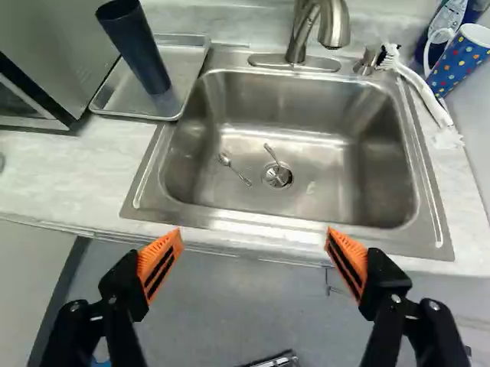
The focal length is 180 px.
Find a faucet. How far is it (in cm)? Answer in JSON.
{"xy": [334, 23], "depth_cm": 27.1}
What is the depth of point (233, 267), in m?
1.124
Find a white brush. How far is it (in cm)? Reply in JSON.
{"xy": [426, 96], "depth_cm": 44.8}
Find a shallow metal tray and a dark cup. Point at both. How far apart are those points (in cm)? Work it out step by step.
Shallow metal tray: at (122, 108), depth ≈ 46.3 cm
Dark cup: at (137, 50), depth ≈ 37.5 cm
Offset in the image plane ≈ 12.5 cm
Depth offset = 46.3 − 37.5 = 8.8 cm
Distance = √(offset in the image plane² + depth offset²) = √(12.5² + 8.8²) = 15.3 cm
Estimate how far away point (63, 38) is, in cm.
35.0
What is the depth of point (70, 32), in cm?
36.0
